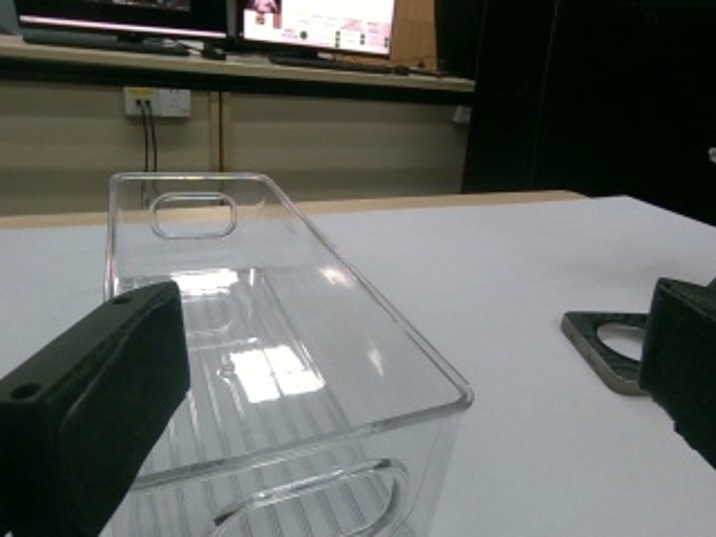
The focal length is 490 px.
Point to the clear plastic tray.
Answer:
(260,336)

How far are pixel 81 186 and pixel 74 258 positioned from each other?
1.154 meters

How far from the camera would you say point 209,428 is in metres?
0.222

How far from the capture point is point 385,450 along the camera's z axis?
13.6cm

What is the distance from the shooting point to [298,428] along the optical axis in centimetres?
22.5

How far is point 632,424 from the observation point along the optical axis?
9.70 inches

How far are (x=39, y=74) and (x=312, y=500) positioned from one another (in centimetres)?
104.3

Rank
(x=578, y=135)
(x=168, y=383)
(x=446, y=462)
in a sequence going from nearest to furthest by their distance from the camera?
(x=168, y=383)
(x=446, y=462)
(x=578, y=135)

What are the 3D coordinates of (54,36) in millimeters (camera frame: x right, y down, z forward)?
(-896, -685, 1429)

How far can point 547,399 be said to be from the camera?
0.258 metres

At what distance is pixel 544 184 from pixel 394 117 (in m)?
0.578

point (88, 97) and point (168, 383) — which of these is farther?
point (88, 97)

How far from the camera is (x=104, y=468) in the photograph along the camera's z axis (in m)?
0.066

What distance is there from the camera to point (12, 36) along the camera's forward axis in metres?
1.511

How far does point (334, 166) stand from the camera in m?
1.721

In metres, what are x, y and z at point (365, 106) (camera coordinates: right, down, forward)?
(0.028, -0.564, 1.680)

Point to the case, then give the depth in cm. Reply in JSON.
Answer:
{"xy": [607, 341], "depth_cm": 31.5}

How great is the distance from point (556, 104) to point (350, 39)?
827 millimetres
